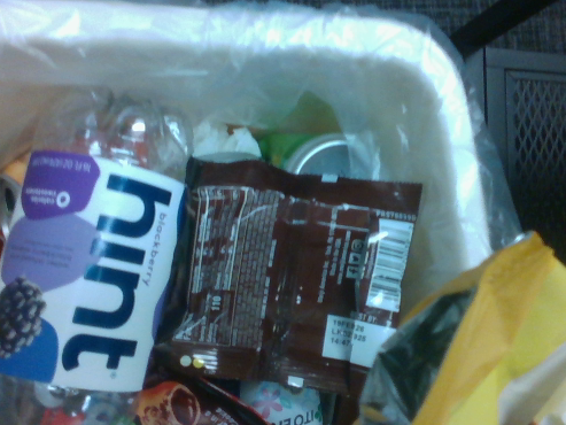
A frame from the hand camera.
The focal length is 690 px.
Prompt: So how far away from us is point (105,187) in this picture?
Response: approximately 31.5 cm

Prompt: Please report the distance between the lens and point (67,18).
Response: approximately 32.4 cm

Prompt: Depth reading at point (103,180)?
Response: approximately 31.5 cm

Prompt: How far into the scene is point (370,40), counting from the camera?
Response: approximately 35.3 cm

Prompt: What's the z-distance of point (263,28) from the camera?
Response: approximately 34.7 cm

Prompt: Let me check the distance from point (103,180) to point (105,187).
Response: approximately 0.3 cm

